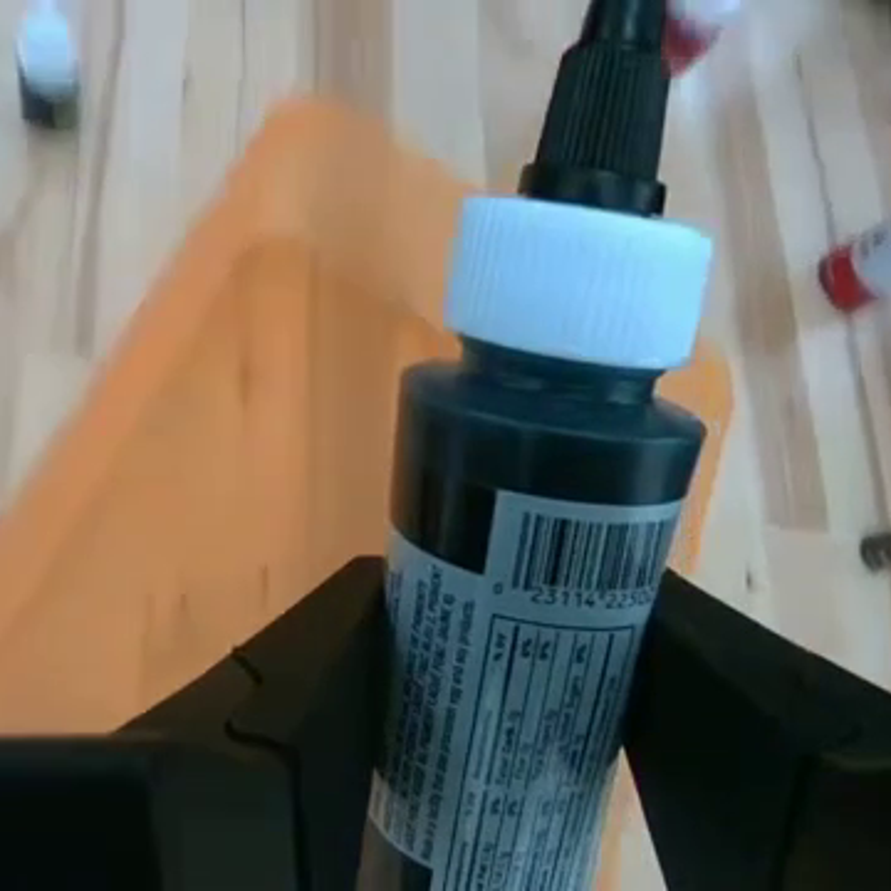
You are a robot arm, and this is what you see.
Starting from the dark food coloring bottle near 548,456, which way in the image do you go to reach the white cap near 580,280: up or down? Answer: up
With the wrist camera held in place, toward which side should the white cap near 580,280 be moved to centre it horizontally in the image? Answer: left
